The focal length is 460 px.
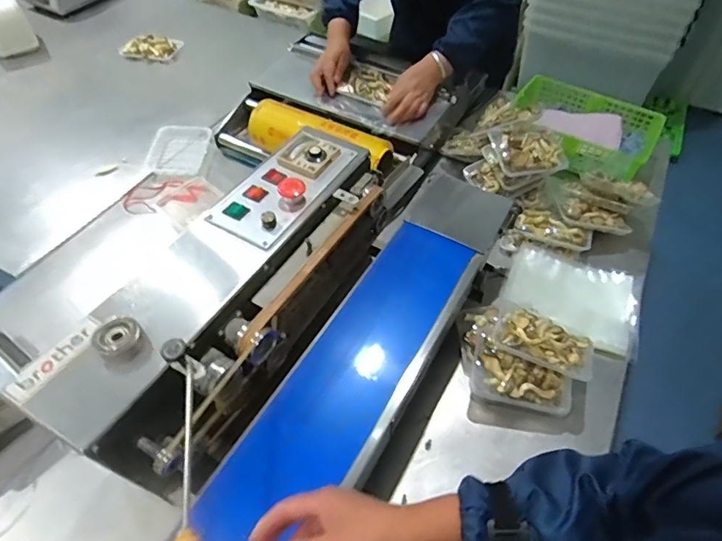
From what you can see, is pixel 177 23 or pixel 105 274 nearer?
pixel 105 274

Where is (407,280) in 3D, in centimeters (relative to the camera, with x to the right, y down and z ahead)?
(7.8, 1.6, 75.8)

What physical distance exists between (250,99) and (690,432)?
1.936 m

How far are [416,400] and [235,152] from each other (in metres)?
0.761

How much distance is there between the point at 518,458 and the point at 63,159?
119.0 cm

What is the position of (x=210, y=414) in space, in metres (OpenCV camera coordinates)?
(-0.183, 0.178, 0.592)

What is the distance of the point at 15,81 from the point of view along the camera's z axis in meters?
1.469

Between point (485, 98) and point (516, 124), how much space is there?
0.411 meters

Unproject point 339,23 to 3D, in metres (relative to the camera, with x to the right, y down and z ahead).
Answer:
(-0.049, -0.621, 1.173)

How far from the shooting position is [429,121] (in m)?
1.094

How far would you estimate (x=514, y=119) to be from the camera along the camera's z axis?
952 millimetres

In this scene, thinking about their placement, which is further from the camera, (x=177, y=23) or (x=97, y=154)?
(x=177, y=23)

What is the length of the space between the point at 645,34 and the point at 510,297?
1985 millimetres

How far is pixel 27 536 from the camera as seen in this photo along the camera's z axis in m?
0.700

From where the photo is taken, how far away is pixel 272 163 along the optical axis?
29.22 inches

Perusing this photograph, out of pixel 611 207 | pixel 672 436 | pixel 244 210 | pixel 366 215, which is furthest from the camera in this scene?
pixel 672 436

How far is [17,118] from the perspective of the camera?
139.6 centimetres

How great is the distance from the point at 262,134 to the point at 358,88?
25.9cm

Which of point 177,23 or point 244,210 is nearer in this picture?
point 244,210

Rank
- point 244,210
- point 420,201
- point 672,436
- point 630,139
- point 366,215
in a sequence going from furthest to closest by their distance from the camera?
point 672,436
point 630,139
point 420,201
point 366,215
point 244,210

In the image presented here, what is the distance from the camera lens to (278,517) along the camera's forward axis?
436mm

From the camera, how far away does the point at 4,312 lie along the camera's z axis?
89.3cm

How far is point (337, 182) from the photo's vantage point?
0.721 meters
